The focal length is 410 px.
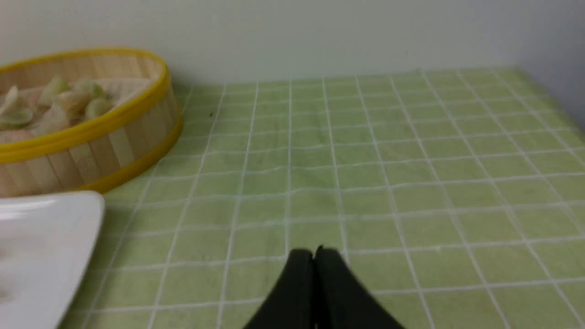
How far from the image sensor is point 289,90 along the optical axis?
58.0cm

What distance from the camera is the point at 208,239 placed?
35.0 cm

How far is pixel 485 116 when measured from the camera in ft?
1.585

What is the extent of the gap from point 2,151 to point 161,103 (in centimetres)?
15.2

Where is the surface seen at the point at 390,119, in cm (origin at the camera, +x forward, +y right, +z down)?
(49.3, 10.5, -6.2)

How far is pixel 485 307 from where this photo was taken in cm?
27.7

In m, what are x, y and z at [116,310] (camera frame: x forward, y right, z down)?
(0.298, -0.132, 0.099)

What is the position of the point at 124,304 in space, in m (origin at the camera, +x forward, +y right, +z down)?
(0.302, -0.128, 0.096)

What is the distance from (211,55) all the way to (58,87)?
197 mm

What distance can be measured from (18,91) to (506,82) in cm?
63.9

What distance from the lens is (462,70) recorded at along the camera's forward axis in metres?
0.595

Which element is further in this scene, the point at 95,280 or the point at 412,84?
the point at 412,84

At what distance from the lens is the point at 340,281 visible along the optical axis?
9.4cm

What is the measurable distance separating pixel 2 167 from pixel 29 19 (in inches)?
11.72

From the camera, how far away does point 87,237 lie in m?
0.332

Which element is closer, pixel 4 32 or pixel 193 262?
pixel 193 262

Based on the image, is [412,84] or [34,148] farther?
[412,84]

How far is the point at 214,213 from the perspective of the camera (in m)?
0.376

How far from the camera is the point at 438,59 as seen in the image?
1.920 feet

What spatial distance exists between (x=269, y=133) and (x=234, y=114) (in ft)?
0.242

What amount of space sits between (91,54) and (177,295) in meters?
0.402
